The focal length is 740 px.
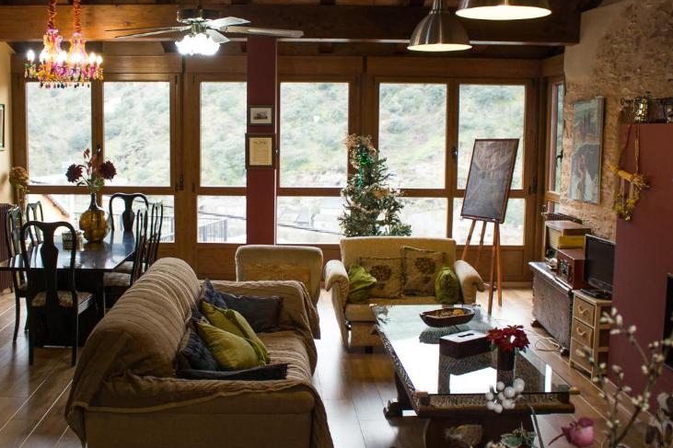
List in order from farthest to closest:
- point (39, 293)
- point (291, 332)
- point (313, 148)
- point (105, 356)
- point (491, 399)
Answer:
point (313, 148) → point (39, 293) → point (291, 332) → point (105, 356) → point (491, 399)

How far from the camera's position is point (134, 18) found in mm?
7083

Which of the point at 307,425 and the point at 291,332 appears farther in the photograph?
the point at 291,332

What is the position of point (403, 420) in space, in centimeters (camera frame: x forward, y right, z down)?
(461, 41, 121)

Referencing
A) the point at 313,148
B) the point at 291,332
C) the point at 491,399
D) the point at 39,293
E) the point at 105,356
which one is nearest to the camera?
the point at 491,399

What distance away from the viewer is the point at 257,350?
3955 millimetres

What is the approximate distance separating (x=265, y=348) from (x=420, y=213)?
15.8 feet

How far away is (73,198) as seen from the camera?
856 cm

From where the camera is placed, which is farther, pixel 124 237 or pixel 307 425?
pixel 124 237

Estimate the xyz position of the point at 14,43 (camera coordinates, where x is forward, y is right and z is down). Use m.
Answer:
(8.18, -3.67, -2.05)

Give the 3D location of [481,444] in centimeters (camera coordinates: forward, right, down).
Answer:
(377, 73, 111)

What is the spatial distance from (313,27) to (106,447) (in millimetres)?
4956

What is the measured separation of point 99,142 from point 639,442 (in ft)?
21.2

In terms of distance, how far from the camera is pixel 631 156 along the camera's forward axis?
4.93 metres

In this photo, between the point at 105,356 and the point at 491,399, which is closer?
the point at 491,399

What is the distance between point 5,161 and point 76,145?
80 centimetres

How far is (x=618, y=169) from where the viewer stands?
16.3 feet

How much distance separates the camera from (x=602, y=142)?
6.63m

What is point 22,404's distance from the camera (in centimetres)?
470

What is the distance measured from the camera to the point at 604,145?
6626mm

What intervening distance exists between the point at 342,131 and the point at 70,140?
3168mm

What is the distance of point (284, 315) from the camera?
4.81 metres

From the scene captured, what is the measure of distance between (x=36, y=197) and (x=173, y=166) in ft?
5.51
